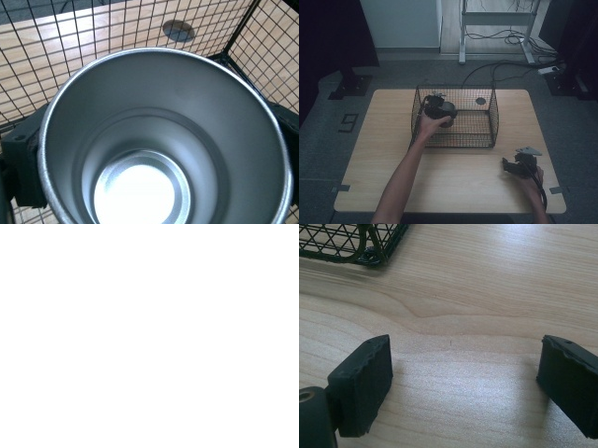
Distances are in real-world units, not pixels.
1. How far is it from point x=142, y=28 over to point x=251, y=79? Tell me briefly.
distance from point x=142, y=28 to point x=251, y=79 is roughly 164 mm
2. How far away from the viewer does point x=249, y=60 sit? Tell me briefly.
Along the camera's viewing axis, point x=249, y=60 is 299 mm out.
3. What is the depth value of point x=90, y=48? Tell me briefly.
Point x=90, y=48 lies at roughly 268 mm from the camera.
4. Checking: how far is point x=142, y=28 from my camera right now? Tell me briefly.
Point x=142, y=28 sits 303 mm from the camera.
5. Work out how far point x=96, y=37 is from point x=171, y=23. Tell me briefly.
The straight-line distance between point x=96, y=37 and point x=171, y=23 is 115 mm.
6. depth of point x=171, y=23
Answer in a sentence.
Seen from the camera, point x=171, y=23 lies at a depth of 319 mm.
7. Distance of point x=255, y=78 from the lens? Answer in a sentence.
From the viewpoint of this photo, point x=255, y=78 is 284 mm away.
